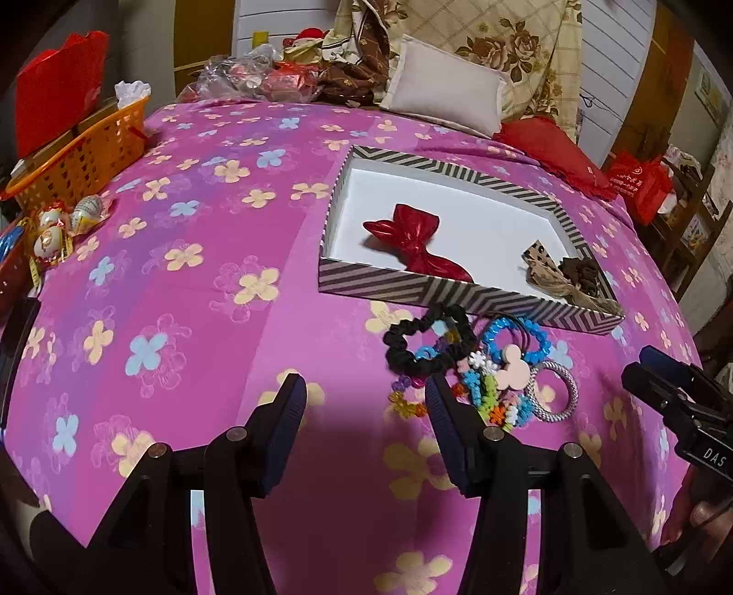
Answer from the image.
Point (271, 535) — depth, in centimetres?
11.2
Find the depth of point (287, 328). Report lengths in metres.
0.195
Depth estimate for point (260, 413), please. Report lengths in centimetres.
8.6
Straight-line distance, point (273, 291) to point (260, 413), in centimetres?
14.0
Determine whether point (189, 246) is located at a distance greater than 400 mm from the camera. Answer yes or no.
No
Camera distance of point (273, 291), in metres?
0.212
